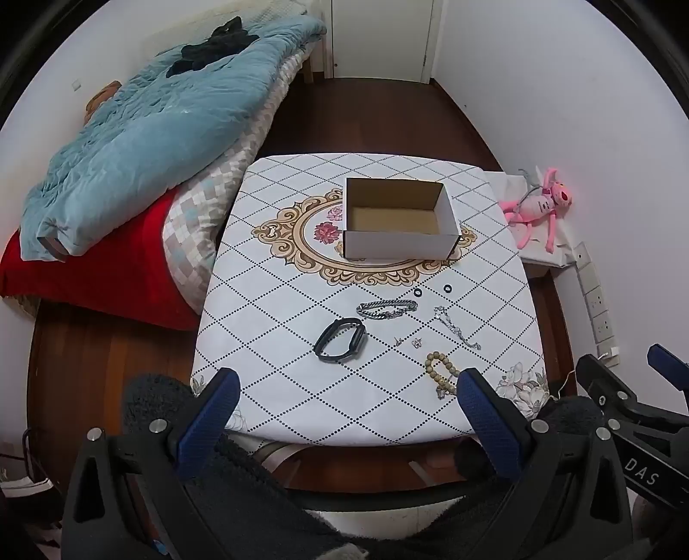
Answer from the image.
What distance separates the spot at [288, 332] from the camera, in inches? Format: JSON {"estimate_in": 14.8}
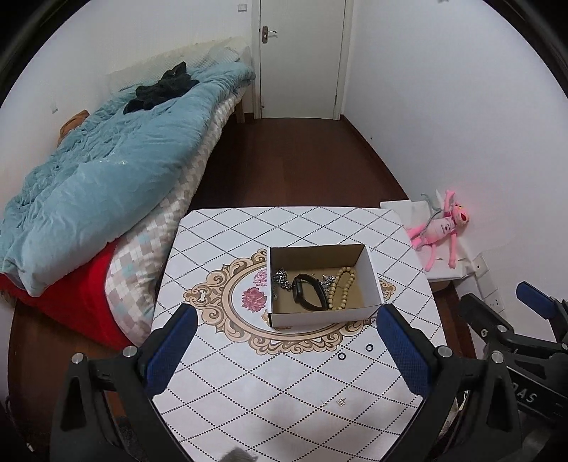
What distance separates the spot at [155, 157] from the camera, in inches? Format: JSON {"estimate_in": 18.2}
